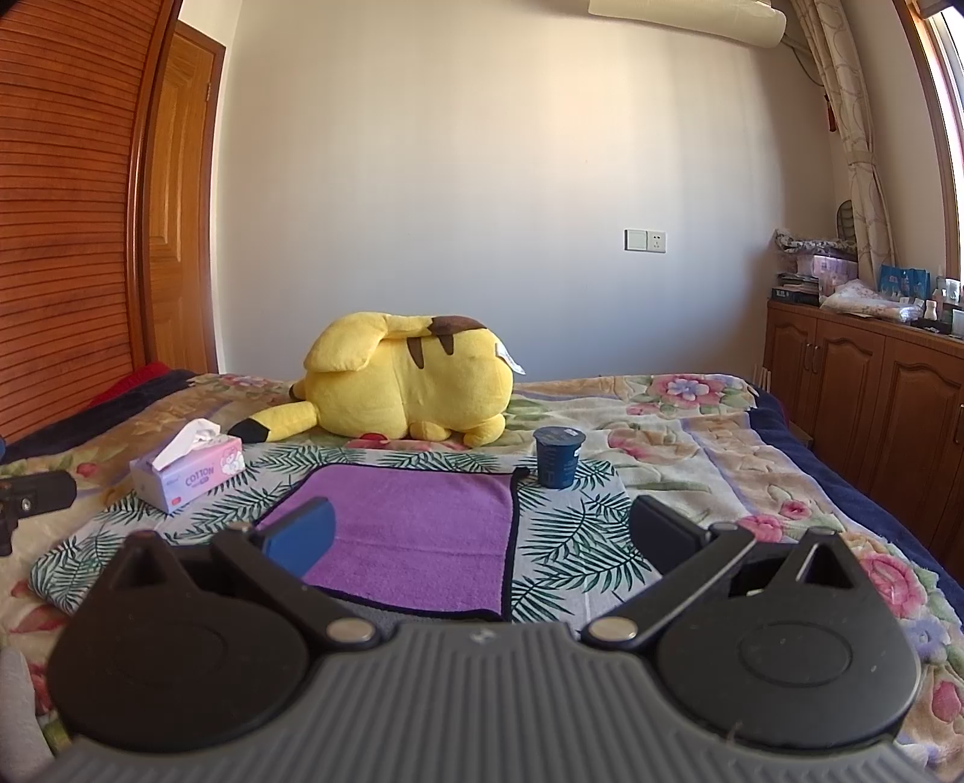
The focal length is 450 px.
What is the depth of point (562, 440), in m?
0.567
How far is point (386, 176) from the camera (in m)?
1.654
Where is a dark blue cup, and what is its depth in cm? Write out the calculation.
Location: (557, 444)
Opposite edges: (559, 426), (559, 488)
Size in the image = 488 - 426 = 62 px
Actual size ≈ 8.2 cm
Depth = focal length × actual size / size in the image = 450 × 8.2 / 62 = 59.5 cm
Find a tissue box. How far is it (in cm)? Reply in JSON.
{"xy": [199, 471], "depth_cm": 49.7}
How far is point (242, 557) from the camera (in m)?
0.072
